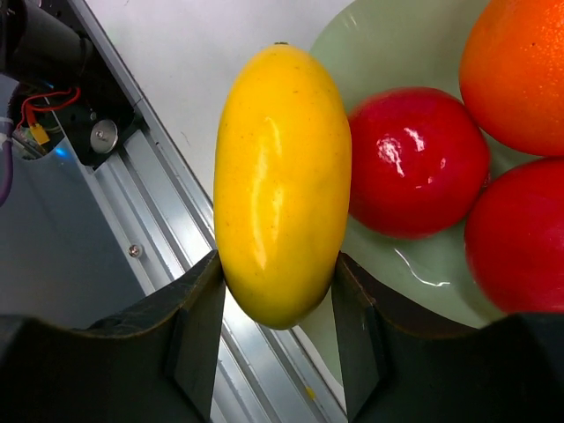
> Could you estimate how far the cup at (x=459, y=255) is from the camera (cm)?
No cup in view, so I can't say.
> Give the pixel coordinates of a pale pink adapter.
I can't spot any pale pink adapter.
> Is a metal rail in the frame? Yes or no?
yes
